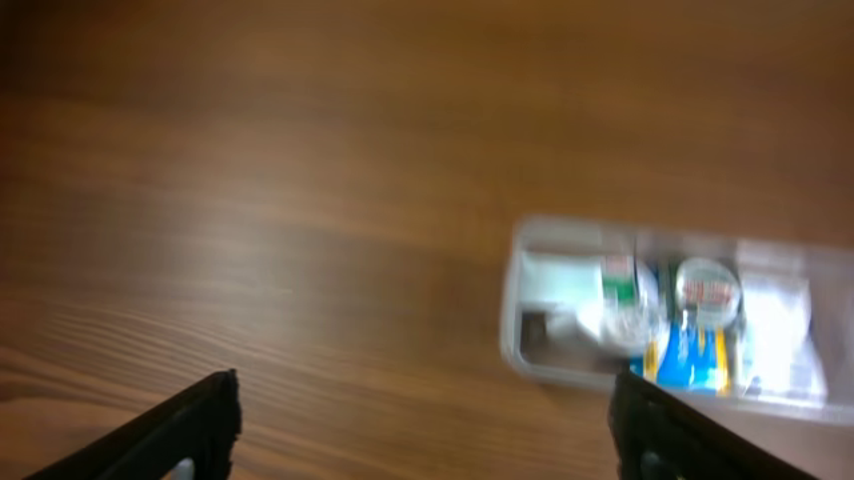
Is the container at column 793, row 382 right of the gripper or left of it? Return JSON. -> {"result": "right"}
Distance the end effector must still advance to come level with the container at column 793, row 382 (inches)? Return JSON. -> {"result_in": 8.6}
